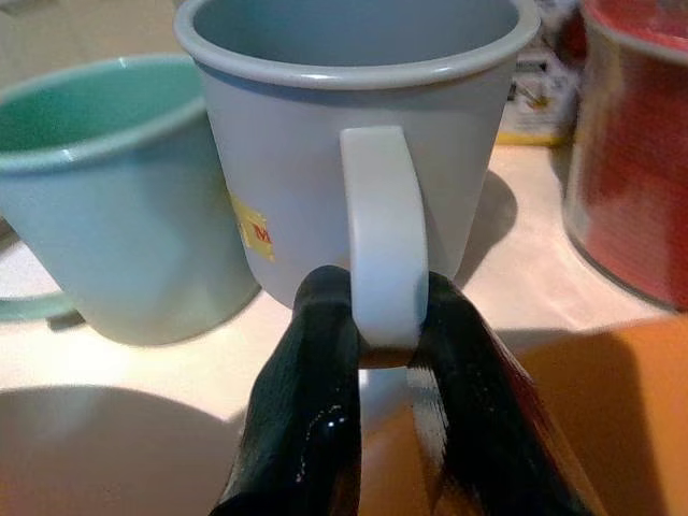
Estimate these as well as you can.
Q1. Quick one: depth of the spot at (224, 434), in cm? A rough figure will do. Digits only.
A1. 14

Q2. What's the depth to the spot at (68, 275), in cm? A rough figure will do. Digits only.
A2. 13

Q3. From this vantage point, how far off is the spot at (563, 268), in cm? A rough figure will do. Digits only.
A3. 17

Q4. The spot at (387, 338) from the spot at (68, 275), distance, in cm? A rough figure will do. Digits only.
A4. 11

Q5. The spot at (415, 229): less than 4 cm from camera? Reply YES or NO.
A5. NO

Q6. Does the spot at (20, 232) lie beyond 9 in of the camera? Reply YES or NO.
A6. NO

